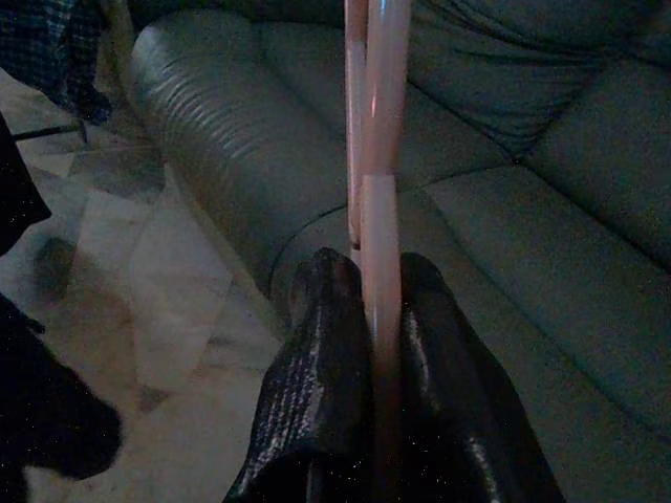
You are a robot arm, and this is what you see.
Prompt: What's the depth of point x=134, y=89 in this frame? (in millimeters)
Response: 749 mm

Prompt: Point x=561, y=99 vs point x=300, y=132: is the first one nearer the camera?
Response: no

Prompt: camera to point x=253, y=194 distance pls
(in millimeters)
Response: 546 mm

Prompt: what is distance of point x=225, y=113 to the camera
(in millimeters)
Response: 604 mm

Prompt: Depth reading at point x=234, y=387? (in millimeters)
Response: 793 mm

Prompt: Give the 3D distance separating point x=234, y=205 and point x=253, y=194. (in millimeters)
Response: 36 mm

